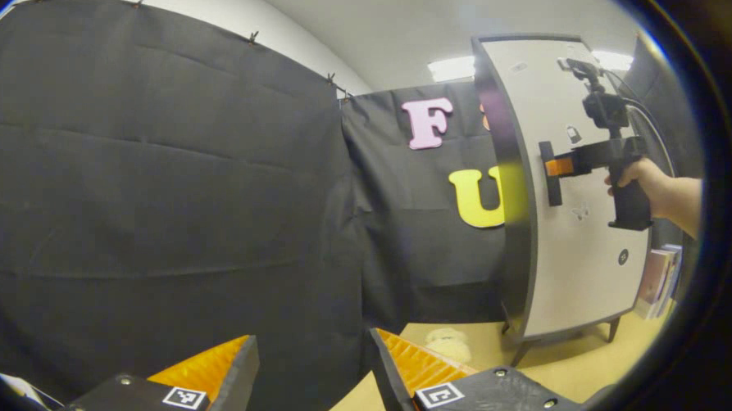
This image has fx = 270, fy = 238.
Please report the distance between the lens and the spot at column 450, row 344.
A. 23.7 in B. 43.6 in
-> A.
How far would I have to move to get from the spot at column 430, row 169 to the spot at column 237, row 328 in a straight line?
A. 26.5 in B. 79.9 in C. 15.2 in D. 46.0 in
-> D.
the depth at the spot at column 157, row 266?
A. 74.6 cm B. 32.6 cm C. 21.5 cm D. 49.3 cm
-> D.
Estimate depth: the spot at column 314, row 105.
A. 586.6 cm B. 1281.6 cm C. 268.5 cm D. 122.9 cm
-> D.
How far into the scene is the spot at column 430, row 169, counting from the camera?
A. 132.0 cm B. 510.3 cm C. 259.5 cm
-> A.
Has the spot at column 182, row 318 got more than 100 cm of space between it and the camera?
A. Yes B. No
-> B.
